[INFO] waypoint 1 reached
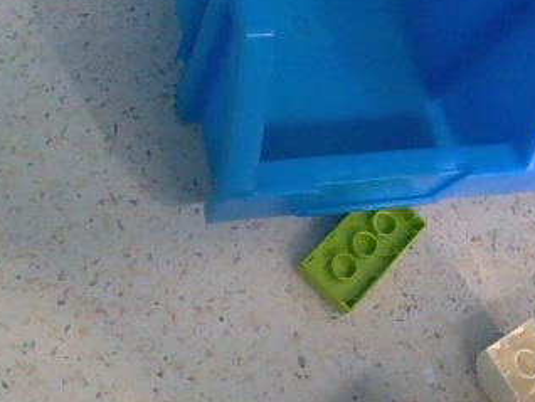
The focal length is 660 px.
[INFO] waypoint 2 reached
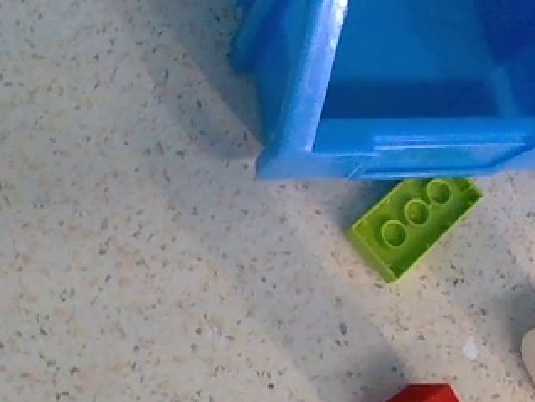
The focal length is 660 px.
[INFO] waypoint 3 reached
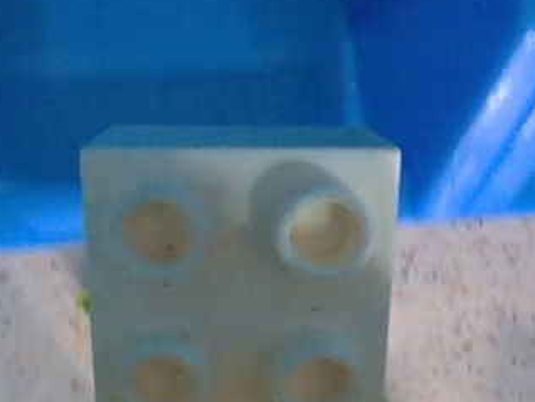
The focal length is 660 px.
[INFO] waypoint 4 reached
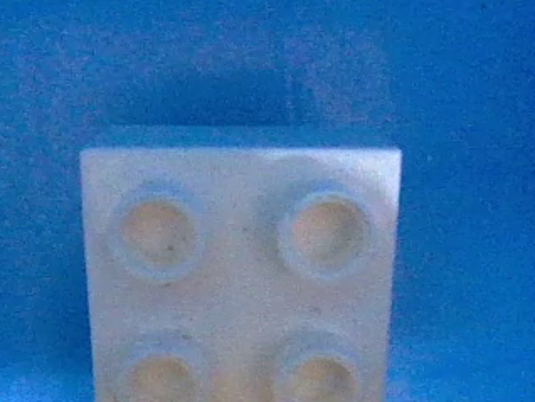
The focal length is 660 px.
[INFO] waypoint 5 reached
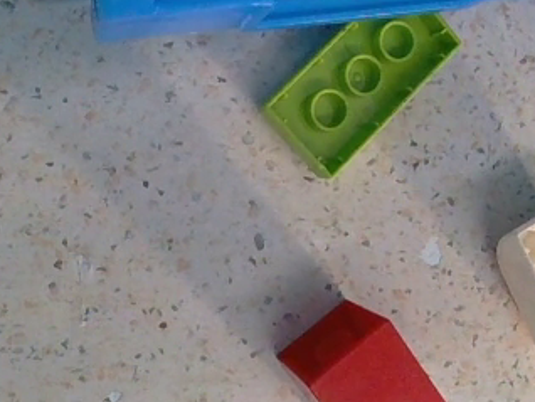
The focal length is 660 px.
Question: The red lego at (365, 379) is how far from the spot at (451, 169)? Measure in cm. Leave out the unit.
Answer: 8.4

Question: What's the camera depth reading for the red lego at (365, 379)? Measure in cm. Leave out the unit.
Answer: 19.5

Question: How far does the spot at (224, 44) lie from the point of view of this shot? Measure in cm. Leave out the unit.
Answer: 21.0

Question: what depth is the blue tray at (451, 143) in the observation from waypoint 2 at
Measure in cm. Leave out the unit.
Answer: 27.0

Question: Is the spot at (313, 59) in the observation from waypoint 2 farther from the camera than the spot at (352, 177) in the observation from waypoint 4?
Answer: Yes.

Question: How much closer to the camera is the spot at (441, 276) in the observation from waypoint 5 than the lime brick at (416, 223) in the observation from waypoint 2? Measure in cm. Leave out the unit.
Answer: 6.8

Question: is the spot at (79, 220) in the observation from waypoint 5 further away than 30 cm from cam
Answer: No.

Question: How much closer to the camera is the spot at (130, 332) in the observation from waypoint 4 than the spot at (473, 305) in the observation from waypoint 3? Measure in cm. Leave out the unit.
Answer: 17.4

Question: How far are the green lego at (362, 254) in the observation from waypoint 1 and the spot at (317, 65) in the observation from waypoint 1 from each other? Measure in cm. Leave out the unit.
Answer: 10.7

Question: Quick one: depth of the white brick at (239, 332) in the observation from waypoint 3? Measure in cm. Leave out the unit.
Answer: 6.8

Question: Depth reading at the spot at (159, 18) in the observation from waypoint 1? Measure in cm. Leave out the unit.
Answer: 33.8

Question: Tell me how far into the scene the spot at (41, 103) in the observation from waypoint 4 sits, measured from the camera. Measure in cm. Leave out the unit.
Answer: 10.1

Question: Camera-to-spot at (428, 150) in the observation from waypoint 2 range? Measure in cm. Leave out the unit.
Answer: 27.1

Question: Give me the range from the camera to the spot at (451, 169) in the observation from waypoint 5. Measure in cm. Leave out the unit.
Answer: 23.5

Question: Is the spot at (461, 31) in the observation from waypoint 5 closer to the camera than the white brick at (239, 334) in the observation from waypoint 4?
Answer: No.

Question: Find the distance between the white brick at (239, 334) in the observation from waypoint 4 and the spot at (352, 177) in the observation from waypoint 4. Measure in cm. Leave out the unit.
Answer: 1.9

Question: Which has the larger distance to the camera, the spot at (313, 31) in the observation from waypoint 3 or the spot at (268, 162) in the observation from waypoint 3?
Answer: spot at (313, 31) in the observation from waypoint 3

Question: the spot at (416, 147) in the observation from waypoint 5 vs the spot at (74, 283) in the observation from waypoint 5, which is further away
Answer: spot at (416, 147) in the observation from waypoint 5

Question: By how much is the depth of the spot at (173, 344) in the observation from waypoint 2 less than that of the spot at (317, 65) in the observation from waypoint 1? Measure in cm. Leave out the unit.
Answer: 8.3

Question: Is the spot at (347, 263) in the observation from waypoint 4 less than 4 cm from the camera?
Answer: No.

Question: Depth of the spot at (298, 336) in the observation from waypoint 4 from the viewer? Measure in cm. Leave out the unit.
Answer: 6.6

